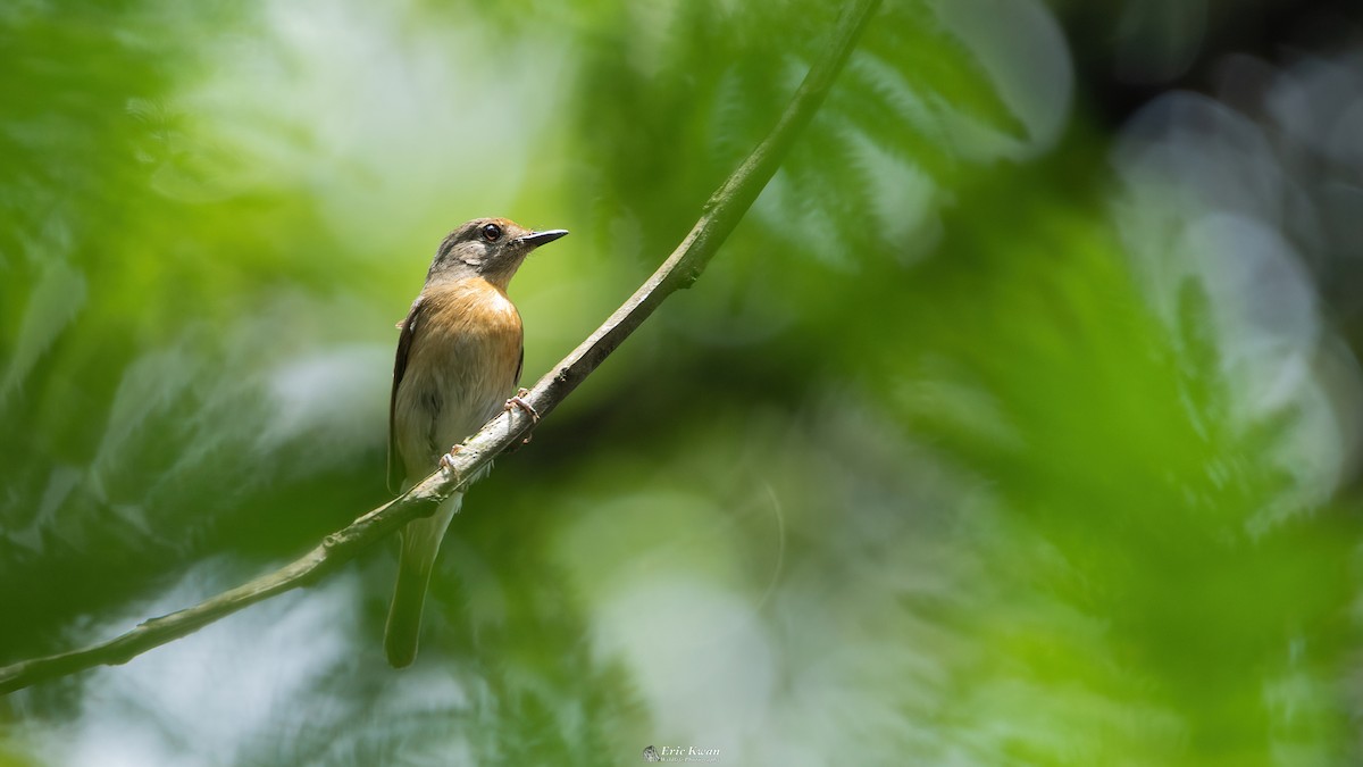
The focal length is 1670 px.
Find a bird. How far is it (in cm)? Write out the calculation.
Position in the image: (452, 386)
Endpoints: (387, 657), (490, 218)
Size in pixels = √((490 − 387)² + (657 − 218)²) = 451 px
Physical size ≈ 12.3 cm
Depth = focal length × physical size / size in pixels = 1670 × 12.3 / 451 = 45.5 cm
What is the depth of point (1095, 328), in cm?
22.0
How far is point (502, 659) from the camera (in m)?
0.24
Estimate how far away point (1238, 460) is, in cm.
22.0
